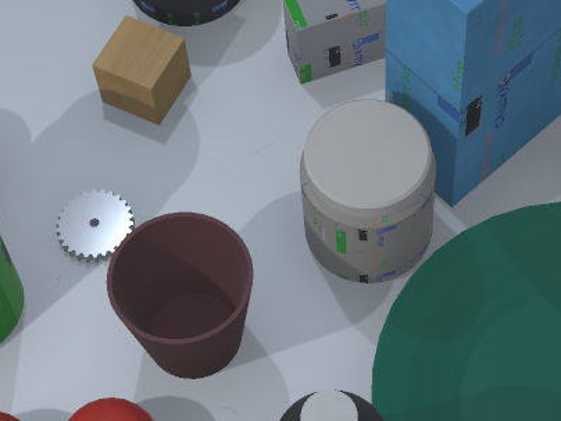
Operator: Estimate how far the gear @ (88, 216) lies from the box @ (336, 27) in the physical scene. [m] Format: JSON
Robot: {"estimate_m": 0.208}
Operator: Estimate how far the cup @ (183, 291) lies from the block @ (142, 70) in the physical scene. [m] Format: JSON
Robot: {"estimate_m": 0.154}
Operator: Estimate how far point (197, 303) lies from point (528, 154) in the physical scene. [m] Format: JSON
Robot: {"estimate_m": 0.245}
Operator: Estimate how far point (128, 407) lies from point (402, 256) in the physical scene. [m] Format: JSON
Robot: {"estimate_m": 0.196}
Operator: Estimate how far point (528, 135) lies from point (532, 45) in the physical scene. [m] Format: JSON
Robot: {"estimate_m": 0.117}
Operator: Report the depth value at point (532, 45). [m] Format: JSON
Robot: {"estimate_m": 0.943}
Operator: What's the distance to point (128, 407) from the camera position? [m] Format: JSON
Robot: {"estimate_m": 0.930}
